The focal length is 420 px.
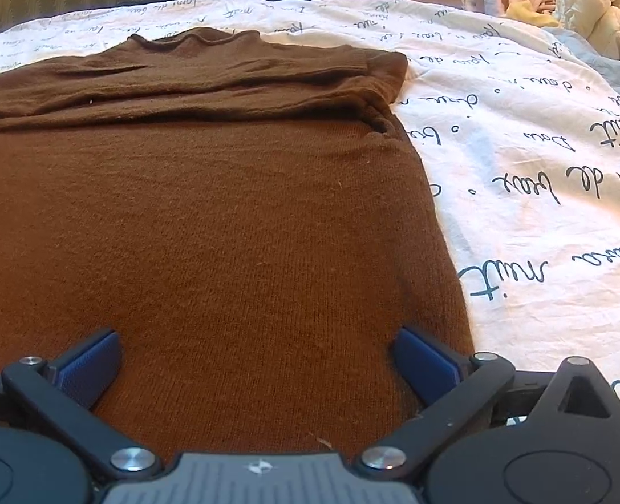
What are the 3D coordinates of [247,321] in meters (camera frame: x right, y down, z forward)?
(-0.022, 0.025, 0.149)

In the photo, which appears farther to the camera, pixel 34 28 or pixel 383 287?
pixel 34 28

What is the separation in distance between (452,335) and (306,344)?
53 millimetres

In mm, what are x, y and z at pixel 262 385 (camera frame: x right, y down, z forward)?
(-15, 43, 131)

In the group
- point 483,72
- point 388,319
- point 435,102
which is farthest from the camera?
point 483,72

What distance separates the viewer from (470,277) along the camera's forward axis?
17.0cm

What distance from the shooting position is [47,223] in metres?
0.186

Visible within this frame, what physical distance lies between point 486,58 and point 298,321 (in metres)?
0.381

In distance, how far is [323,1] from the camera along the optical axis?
58.3cm

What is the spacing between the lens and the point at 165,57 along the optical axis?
0.399m

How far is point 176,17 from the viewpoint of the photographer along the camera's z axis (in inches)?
20.40

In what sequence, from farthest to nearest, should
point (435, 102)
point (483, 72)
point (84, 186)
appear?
point (483, 72), point (435, 102), point (84, 186)

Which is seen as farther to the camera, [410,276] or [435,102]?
[435,102]

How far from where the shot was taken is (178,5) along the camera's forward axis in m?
0.547

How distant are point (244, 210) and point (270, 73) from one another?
180 millimetres

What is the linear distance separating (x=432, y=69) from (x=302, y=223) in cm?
24.6

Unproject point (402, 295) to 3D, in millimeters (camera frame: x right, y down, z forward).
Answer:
(36, 17, 162)

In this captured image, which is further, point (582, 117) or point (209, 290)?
point (582, 117)

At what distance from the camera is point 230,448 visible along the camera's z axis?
0.114m

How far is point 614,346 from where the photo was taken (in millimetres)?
136

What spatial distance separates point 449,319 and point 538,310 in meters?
0.041

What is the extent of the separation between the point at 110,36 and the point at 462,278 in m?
0.562

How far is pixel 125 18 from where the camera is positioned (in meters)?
0.533
